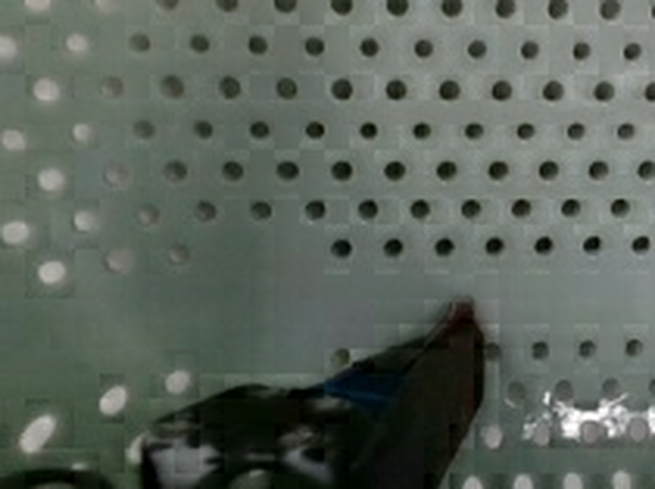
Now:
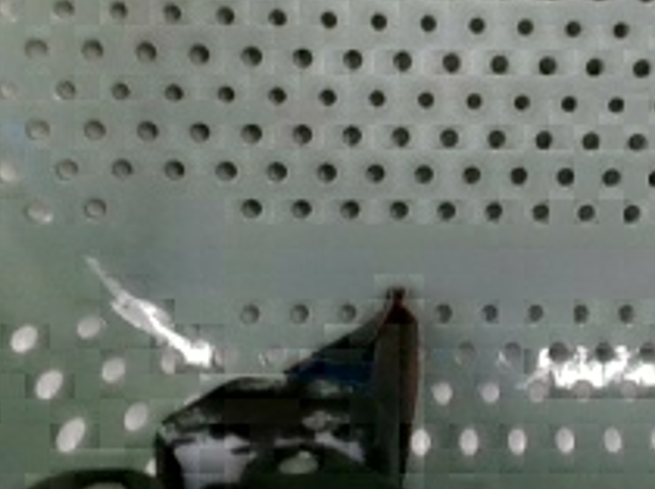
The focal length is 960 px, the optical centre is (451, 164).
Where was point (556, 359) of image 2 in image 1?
out of view
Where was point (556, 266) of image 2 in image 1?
out of view
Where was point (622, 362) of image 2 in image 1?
out of view
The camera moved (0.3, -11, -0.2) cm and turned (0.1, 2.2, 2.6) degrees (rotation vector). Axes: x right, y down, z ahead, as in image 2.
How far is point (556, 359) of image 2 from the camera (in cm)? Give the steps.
Same point in image 1: out of view, so can't triangulate
Depth by eye ≈ 17.5 cm
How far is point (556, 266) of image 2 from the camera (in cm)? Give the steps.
Same point in image 1: out of view, so can't triangulate
Depth by eye ≈ 17.4 cm
